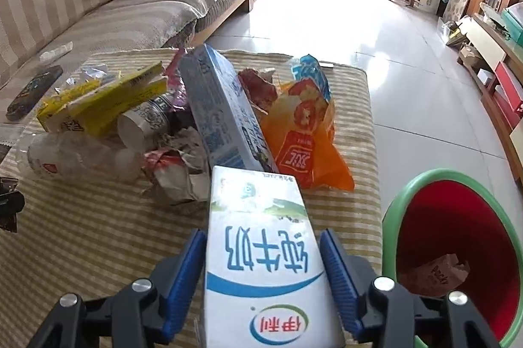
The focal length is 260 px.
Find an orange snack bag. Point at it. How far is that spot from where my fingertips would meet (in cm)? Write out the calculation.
Where the fingertips would meet: pixel (265, 240), depth ≈ 12.9 cm
Orange snack bag: pixel (296, 126), depth ≈ 23.7 cm
Forward = object depth − fingertip depth = 23.7 − 12.9 = 10.8 cm
Right of the fingertips ≈ 3.0 cm
Down from the fingertips ≈ -7.4 cm
Total distance = √(forward² + right² + down²) = √(10.8² + 3.0² + (-7.4)²) = 13.4 cm
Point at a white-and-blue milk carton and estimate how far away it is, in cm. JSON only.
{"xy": [270, 317], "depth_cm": 8.1}
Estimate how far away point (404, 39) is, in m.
1.504
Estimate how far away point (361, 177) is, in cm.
25.4
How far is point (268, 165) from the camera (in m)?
0.217
